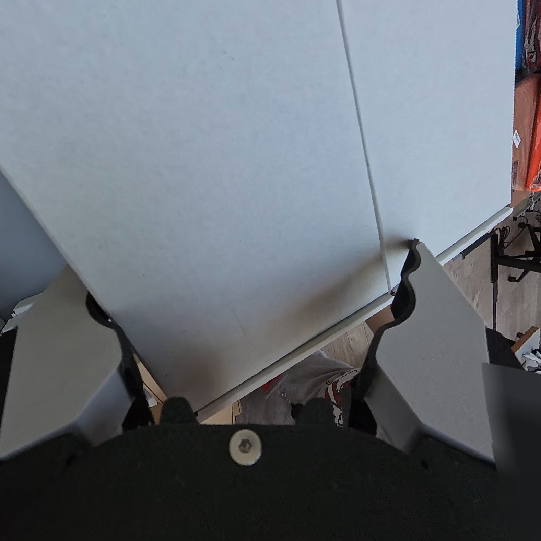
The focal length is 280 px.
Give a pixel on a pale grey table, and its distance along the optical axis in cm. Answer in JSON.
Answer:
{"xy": [174, 104], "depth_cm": 7.2}

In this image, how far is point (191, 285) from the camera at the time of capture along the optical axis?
0.091 meters

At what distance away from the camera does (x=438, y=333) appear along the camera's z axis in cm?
8.1

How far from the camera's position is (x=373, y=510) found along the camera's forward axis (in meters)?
0.046

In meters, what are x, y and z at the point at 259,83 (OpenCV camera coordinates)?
(-0.004, -0.057, 0.080)

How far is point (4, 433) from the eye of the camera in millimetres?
55

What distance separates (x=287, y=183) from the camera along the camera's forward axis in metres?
0.095

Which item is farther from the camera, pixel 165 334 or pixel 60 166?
pixel 165 334

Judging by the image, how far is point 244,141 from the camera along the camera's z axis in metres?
0.083

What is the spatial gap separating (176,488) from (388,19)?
14.2 centimetres

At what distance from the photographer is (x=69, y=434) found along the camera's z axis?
0.184ft

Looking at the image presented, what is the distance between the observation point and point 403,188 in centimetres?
12.0

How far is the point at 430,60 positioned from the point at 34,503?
0.547 ft

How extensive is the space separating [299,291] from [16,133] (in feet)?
0.317

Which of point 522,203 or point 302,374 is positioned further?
point 522,203

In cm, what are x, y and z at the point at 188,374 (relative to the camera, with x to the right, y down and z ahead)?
(-3.1, 3.7, 10.1)

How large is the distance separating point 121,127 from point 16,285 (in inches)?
25.59

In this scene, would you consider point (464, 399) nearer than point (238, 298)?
Yes
